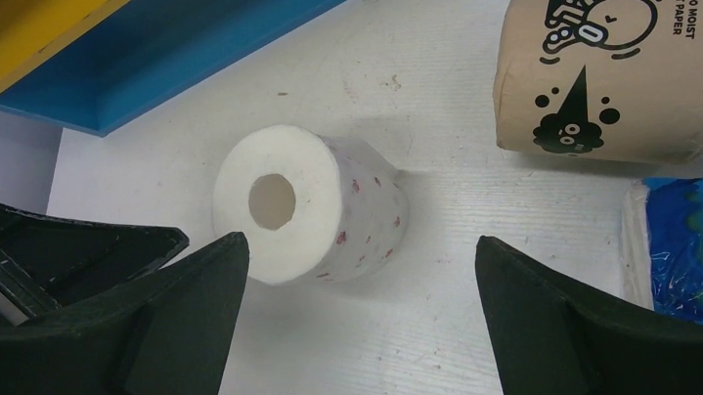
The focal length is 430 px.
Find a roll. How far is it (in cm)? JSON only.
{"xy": [307, 194], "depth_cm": 27.5}
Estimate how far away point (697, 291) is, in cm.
18.5
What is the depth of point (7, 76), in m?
0.423
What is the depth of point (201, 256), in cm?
11.7
